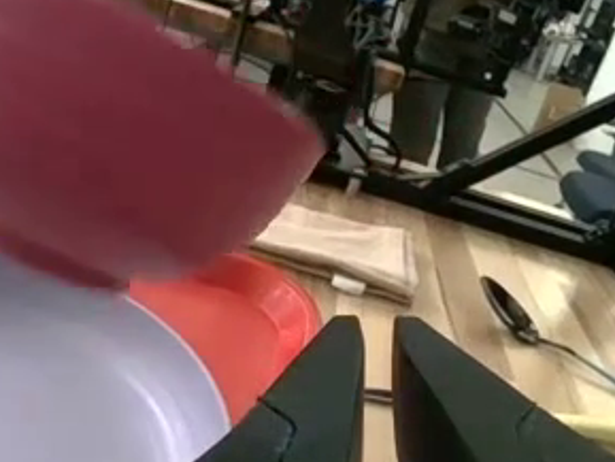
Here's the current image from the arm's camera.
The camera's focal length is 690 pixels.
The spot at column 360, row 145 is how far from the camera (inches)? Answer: 30.5 in
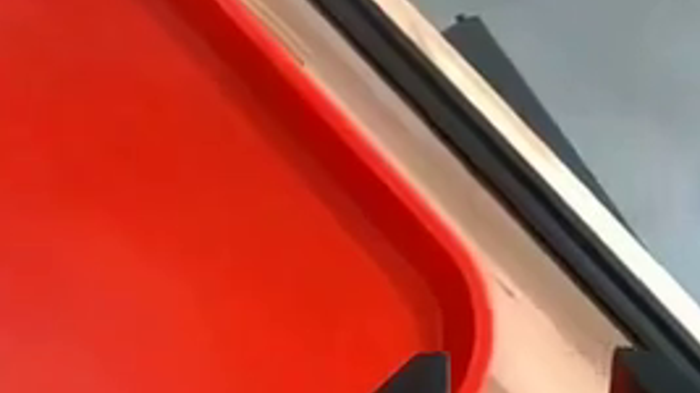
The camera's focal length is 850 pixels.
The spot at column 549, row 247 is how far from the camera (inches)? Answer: 17.7 in
